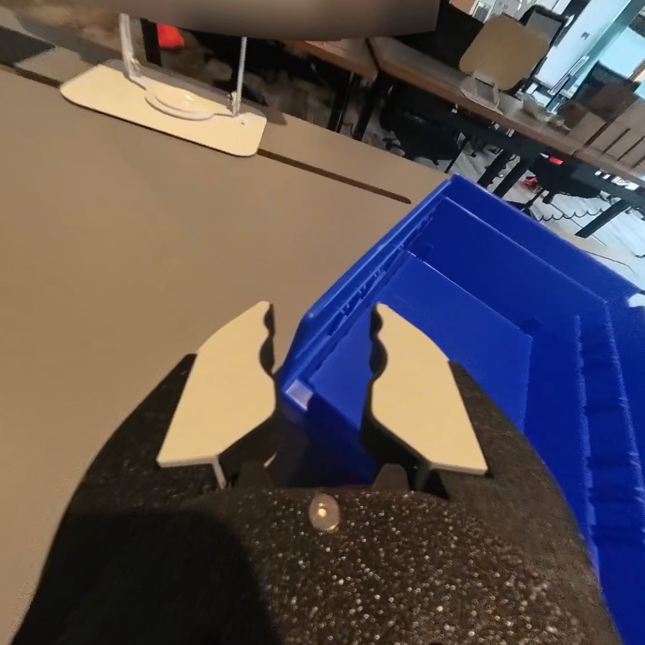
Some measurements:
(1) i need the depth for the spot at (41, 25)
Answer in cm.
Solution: 39.3 cm
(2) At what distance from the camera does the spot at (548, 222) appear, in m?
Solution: 2.535 m
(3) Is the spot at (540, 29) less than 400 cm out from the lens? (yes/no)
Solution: Yes
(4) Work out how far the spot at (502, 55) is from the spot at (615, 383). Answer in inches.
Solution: 72.9 in
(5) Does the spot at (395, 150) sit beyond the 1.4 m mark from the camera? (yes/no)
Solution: Yes
